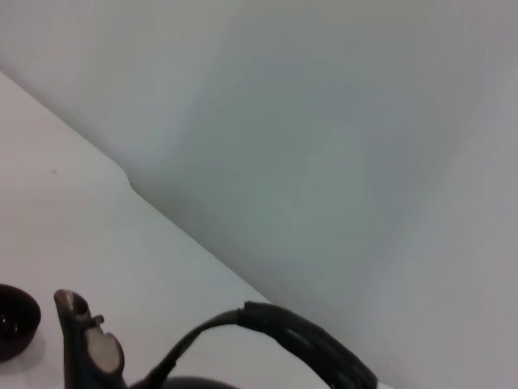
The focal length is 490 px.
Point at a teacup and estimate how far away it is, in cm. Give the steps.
Position in the image: (16, 320)
Edges: (20, 289), (20, 352)
Size in pixels = 352 − 289 = 63 px
True size ≈ 4.2 cm
Distance from the camera = focal length × true size / size in pixels = 490 × 4.2 / 63 = 32.7 cm
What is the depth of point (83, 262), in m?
0.419
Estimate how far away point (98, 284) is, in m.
0.404
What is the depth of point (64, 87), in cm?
67.9
